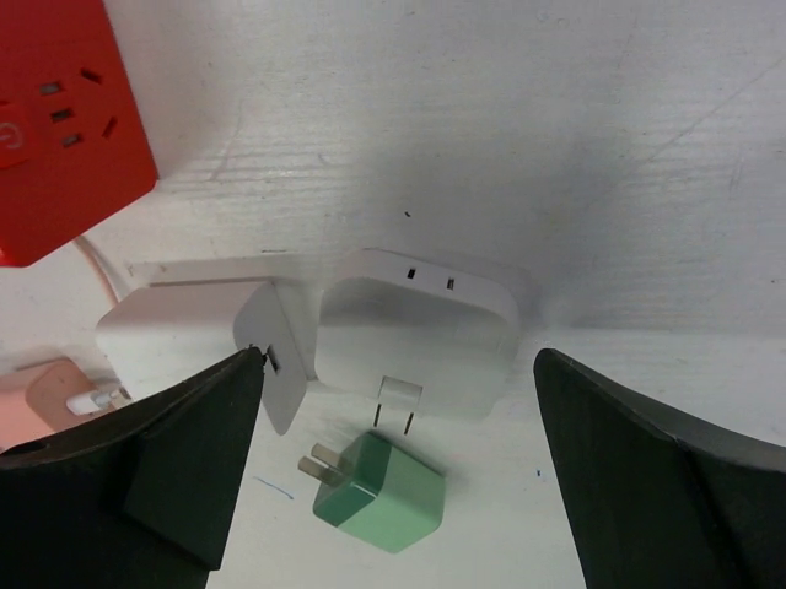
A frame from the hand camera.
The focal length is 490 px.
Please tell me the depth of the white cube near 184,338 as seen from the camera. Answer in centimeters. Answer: About 15.4 centimeters
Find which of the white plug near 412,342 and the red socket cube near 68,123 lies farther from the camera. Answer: The white plug
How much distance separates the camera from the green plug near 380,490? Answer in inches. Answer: About 7.5 inches
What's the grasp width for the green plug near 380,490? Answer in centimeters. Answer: About 4.4 centimeters
